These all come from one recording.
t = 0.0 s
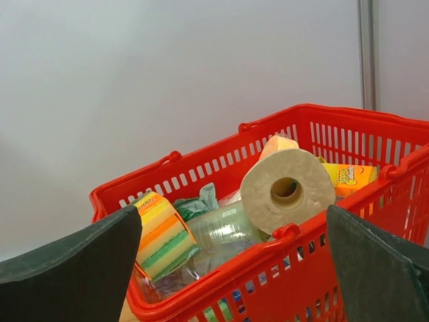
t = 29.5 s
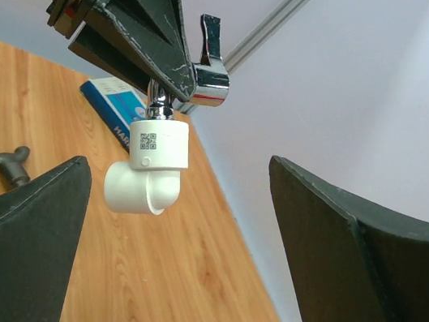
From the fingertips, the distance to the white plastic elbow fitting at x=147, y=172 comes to 63 mm.
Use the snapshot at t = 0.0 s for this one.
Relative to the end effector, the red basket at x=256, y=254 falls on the right.
